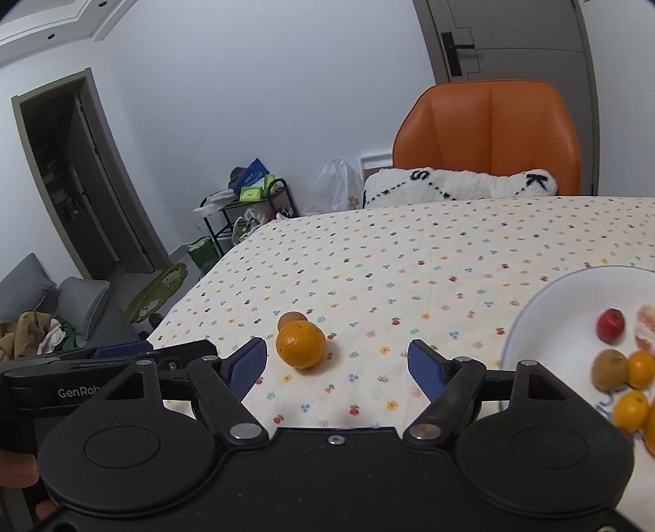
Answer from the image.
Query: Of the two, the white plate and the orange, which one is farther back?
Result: the orange
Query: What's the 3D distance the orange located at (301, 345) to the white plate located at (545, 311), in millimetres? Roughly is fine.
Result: 176 millimetres
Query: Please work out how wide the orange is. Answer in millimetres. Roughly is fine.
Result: 40 millimetres
